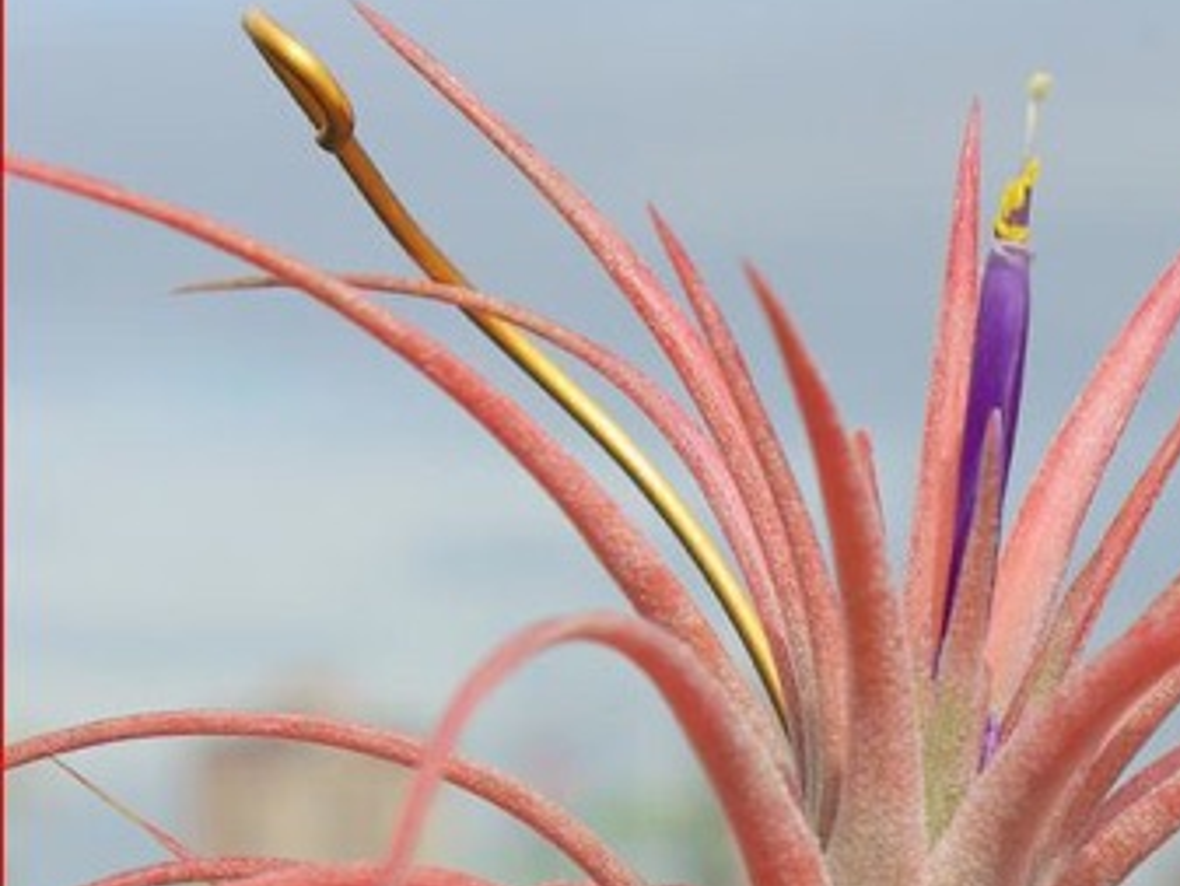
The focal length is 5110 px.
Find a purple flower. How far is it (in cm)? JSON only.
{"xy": [996, 355], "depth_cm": 37.6}
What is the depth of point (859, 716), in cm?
36.3
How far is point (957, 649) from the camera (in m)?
0.373
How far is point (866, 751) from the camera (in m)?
0.365
